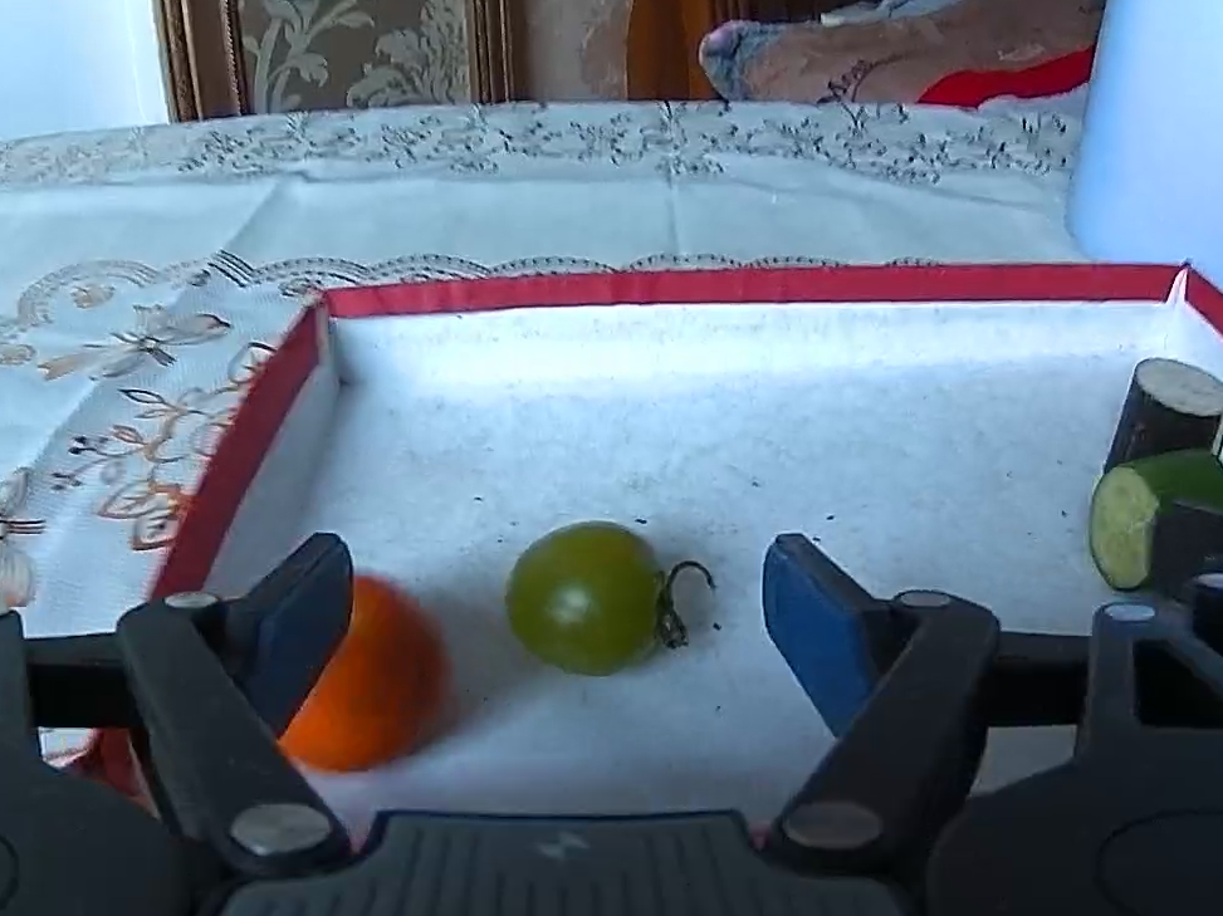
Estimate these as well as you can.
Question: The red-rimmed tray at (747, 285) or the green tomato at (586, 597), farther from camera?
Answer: the red-rimmed tray

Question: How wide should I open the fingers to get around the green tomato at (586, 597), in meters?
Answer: around 0.035m

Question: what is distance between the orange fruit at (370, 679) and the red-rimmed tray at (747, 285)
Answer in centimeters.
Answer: around 18.7cm

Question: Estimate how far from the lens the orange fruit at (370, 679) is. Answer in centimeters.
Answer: around 16.9cm

